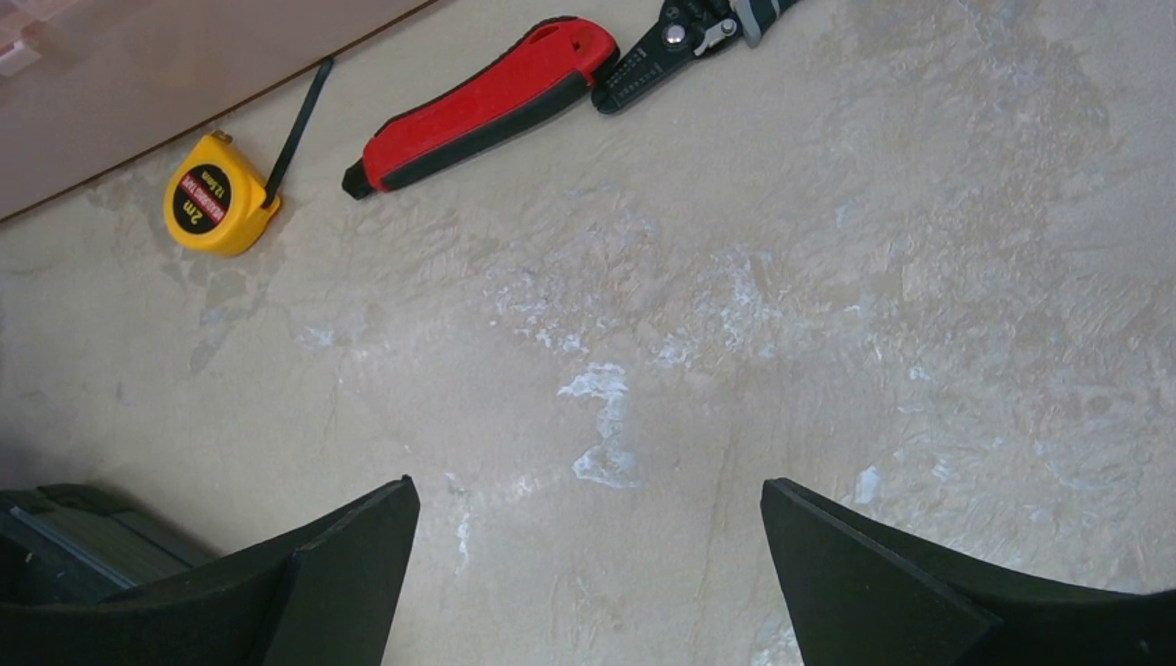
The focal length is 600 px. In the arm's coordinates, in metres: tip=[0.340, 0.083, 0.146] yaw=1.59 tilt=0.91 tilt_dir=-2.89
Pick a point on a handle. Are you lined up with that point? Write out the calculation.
Handle: pixel (541, 77)
Where the gripper would land if lowered vertically: (671, 459)
Offset right in the picture ≈ -0.055 m
Offset up in the picture ≈ 0.181 m
Picture right, in the arm's axes = (cos(yaw), sin(yaw)) = (cos(1.59), sin(1.59)) = (-0.019, 1.000)
Picture up, in the arm's axes = (-sin(yaw), cos(yaw)) = (-1.000, -0.019)
Move = offset right · picture right + offset up · picture up = -0.055 · (-0.019, 1.000) + 0.181 · (-1.000, -0.019) = (-0.180, -0.058) m
New position = tip + move = (0.340, 0.083) + (-0.180, -0.058) = (0.160, 0.025) m
Length of the move = √((-0.180)² + (-0.058)²) = 0.189 m
Lined up (within 0.02 m)? 0.189 ≥ 0.02, so no
